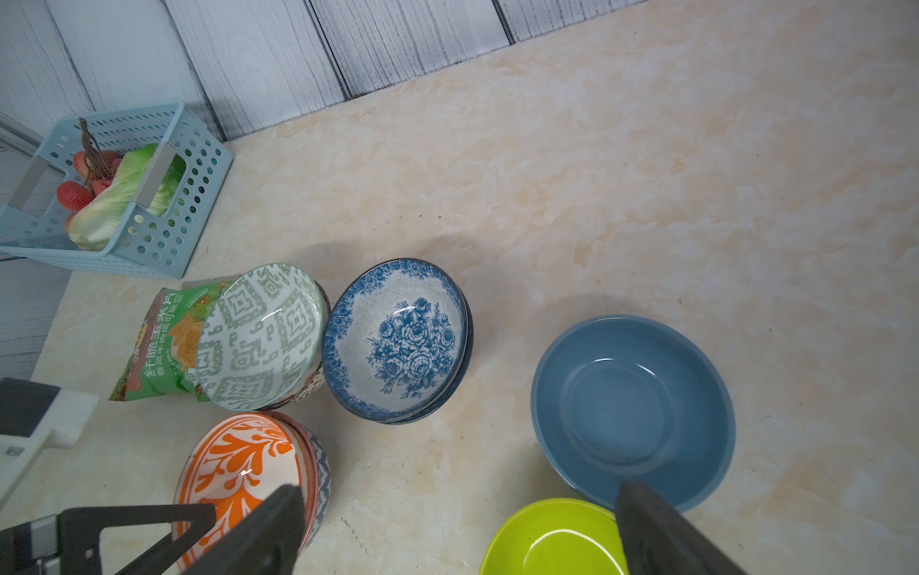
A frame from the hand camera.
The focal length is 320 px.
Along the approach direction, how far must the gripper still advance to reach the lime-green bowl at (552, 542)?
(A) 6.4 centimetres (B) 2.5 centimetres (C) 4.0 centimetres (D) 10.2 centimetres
(A)
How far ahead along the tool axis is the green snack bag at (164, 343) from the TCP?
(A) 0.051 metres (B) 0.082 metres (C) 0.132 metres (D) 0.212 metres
(D)
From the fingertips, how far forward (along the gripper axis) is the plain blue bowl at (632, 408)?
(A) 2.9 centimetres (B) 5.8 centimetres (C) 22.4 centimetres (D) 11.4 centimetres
(D)
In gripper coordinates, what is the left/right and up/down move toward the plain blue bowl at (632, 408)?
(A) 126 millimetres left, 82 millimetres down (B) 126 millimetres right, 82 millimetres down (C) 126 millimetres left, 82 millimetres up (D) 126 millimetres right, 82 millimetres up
(B)
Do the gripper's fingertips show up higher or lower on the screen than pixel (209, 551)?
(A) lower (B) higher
(B)
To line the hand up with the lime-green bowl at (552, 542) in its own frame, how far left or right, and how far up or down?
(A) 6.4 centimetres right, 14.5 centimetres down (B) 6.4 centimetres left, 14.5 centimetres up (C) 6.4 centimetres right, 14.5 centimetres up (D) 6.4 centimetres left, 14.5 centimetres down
(A)
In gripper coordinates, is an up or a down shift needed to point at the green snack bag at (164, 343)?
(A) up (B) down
(B)
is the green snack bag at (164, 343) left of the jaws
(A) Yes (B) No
(A)
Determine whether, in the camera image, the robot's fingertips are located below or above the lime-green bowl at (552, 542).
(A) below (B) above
(B)
